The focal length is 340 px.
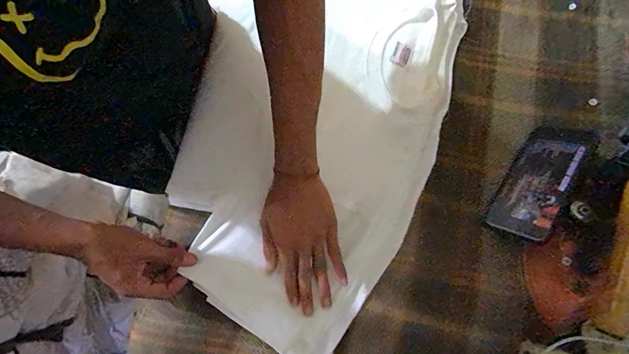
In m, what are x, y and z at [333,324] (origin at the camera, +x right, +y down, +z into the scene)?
(0.025, 0.193, 0.449)

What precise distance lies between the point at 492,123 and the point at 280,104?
32.3 centimetres

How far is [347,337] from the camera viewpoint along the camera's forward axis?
451 mm

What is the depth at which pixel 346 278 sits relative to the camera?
44.8 centimetres

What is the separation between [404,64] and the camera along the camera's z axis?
0.51 metres

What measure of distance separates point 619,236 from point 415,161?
237mm

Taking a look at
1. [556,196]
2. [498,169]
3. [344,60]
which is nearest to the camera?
[556,196]

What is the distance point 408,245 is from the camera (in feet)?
1.61

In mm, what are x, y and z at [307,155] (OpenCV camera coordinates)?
(-8, -26, 417)

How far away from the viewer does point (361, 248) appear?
461 mm

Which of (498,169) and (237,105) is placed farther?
(237,105)

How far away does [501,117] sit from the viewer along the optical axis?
0.51 meters

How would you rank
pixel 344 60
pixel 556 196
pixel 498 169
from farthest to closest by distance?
pixel 344 60
pixel 498 169
pixel 556 196

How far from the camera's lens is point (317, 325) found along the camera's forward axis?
1.481 feet

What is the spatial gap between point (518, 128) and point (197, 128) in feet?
1.57

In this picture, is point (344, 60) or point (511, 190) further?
point (344, 60)

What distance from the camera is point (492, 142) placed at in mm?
501

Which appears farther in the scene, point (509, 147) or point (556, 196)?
point (509, 147)

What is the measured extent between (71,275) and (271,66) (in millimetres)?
965

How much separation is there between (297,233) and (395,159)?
0.17 m

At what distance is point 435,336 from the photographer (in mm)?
445

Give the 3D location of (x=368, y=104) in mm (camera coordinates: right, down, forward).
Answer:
(79, -107, 508)

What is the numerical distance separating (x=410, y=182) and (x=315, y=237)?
0.503 feet
